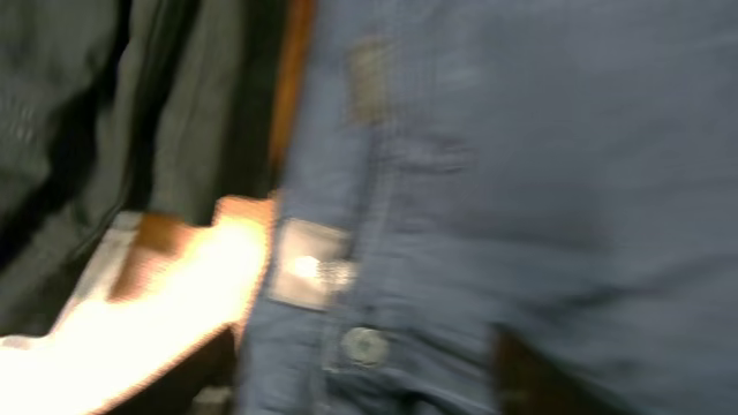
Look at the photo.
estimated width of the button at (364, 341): 2.3 centimetres
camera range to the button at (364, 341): 19.4 centimetres
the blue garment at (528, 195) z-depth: 18.6 centimetres
